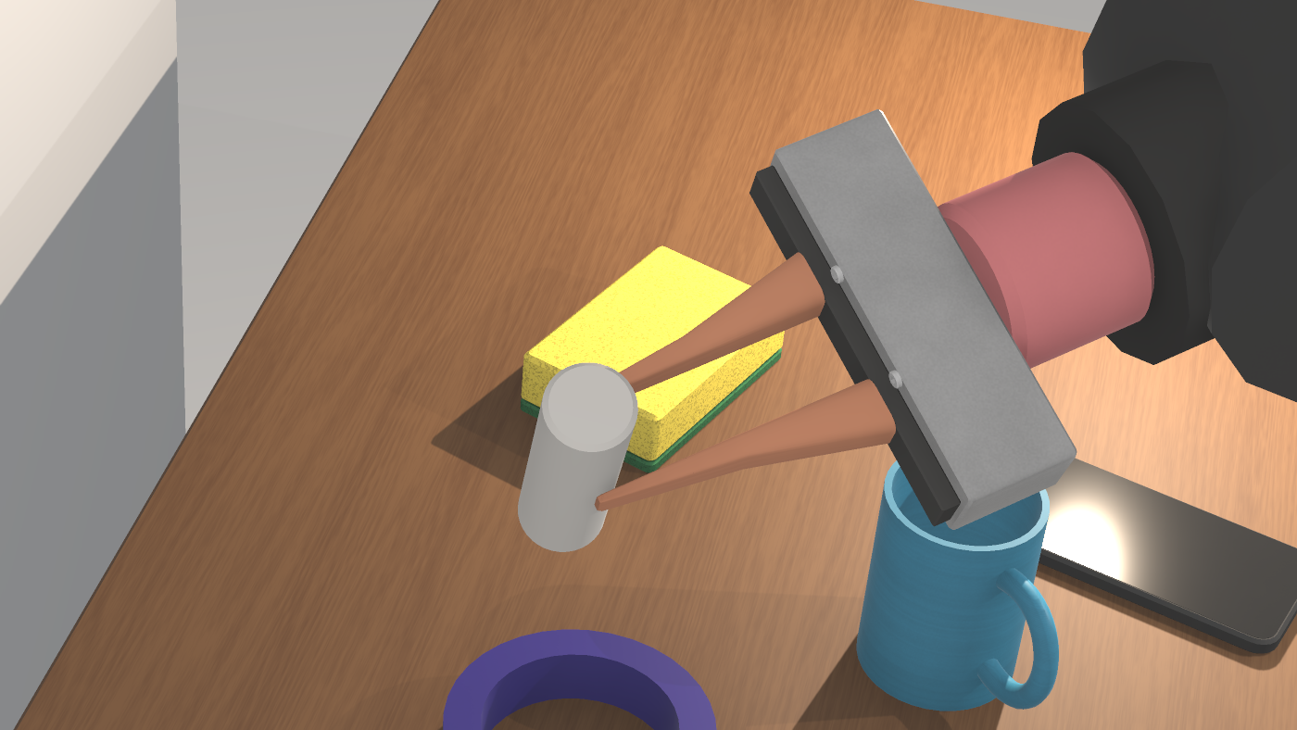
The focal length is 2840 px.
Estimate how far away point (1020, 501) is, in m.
1.134
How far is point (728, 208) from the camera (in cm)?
140.6
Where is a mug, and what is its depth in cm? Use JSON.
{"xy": [956, 605], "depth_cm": 110.3}
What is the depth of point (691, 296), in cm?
129.1
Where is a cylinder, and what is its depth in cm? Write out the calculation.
Pixel: (575, 455)
Opposite edges: (531, 443), (620, 471)
Apparent size = √((620 − 531)² + (471 − 443)²) = 93 px
True size ≈ 2.4 cm
Distance = focal length × true size ÷ apparent size = 2840 × 2.4 ÷ 93 = 73.3 cm
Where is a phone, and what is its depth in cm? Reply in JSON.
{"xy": [1171, 558], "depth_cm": 121.1}
